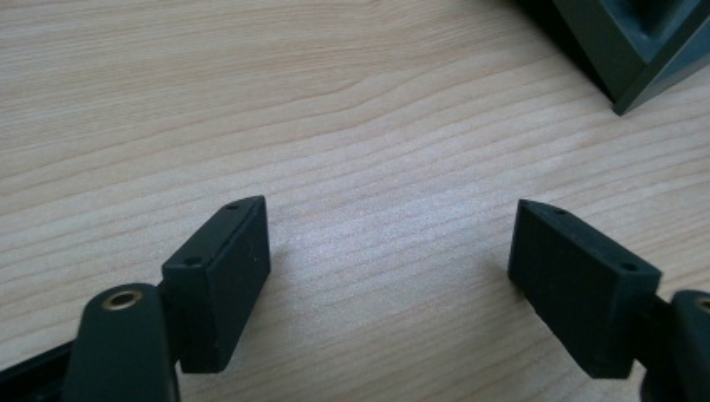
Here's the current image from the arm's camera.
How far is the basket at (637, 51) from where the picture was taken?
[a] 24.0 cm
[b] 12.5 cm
[b]
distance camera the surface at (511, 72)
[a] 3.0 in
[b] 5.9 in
[b]
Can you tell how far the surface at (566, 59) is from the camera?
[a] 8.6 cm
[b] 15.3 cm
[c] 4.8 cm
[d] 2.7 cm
[b]
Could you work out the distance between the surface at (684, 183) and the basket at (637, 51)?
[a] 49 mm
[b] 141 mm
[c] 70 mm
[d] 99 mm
[a]
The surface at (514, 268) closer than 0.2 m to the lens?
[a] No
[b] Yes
[b]
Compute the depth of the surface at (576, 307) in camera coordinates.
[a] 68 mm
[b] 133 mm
[a]
